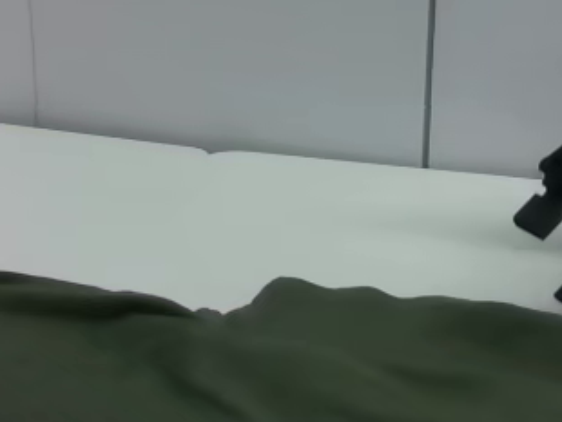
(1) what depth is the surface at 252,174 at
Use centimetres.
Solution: around 91.4 cm
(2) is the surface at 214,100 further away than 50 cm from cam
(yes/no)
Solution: yes
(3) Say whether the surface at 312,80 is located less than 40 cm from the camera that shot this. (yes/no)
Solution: no
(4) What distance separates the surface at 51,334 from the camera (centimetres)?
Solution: around 60.2 cm
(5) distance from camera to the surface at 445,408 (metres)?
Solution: around 0.525 m
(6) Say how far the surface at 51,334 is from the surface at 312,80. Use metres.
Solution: around 0.433 m
